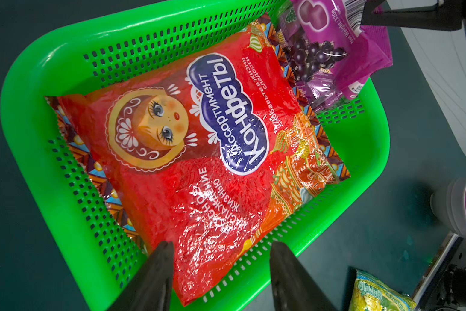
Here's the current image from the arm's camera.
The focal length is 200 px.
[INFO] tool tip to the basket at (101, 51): 195 millimetres
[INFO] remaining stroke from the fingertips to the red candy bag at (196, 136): 102 millimetres
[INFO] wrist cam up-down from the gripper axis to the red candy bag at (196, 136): up 9 millimetres
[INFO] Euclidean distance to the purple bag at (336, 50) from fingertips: 232 millimetres
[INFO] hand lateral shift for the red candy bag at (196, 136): left 24 millimetres
